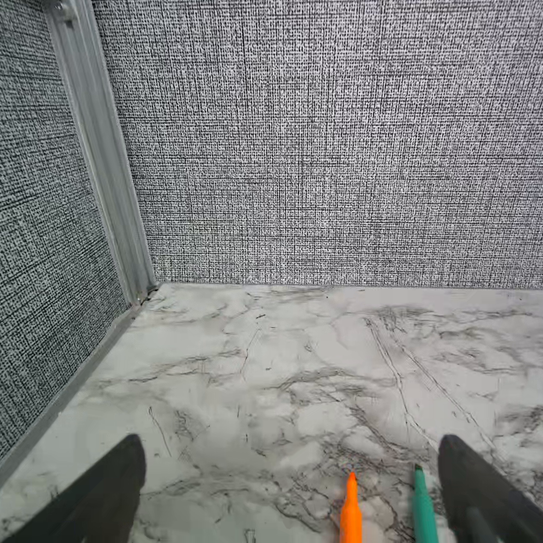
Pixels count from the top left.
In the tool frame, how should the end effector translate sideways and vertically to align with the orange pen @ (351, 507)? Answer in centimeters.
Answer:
Right: 4.6 cm, down: 15.1 cm.
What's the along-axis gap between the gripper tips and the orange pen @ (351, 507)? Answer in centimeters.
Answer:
About 6.3 cm.
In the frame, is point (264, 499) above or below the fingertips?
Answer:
Below.
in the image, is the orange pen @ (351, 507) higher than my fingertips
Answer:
No.
